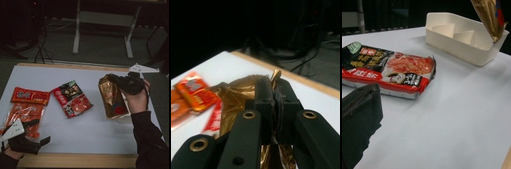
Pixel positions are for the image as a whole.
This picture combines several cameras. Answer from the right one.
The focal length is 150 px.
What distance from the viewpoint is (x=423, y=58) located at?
0.327 m

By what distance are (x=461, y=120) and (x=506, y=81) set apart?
0.683 feet

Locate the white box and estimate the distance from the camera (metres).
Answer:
[461,45], 0.416 metres

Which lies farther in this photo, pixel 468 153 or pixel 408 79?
pixel 408 79

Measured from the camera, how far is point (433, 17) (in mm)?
497

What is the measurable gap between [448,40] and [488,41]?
0.149m

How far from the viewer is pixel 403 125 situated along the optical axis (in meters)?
0.222

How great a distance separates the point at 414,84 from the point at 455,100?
3.47 inches

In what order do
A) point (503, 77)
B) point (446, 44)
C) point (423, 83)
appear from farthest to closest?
point (446, 44) > point (503, 77) > point (423, 83)

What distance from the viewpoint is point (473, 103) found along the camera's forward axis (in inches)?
11.17

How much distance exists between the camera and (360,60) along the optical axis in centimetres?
33.1

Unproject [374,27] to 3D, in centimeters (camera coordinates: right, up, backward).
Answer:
(-79.3, 88.9, -244.8)

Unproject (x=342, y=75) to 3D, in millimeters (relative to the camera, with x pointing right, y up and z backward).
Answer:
(-134, 15, -258)

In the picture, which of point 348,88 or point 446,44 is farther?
point 446,44

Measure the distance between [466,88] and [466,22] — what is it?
29.6 cm

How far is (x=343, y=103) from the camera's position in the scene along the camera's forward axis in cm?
6.9

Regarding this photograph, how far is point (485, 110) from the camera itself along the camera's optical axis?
0.886ft

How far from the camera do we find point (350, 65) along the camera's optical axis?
312 mm
